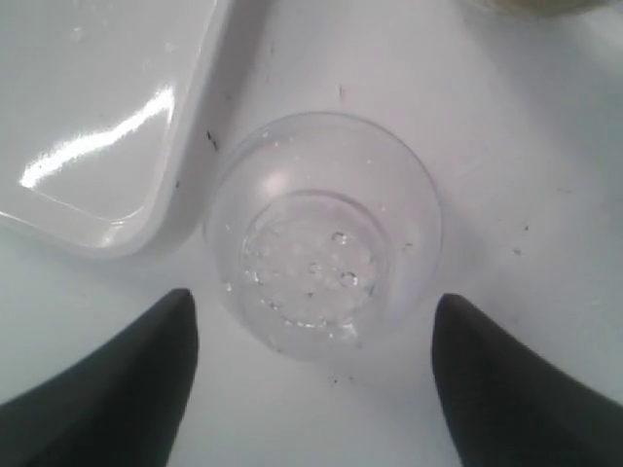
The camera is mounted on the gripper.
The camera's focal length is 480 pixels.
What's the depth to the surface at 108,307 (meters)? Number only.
0.199
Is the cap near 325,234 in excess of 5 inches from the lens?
Yes.
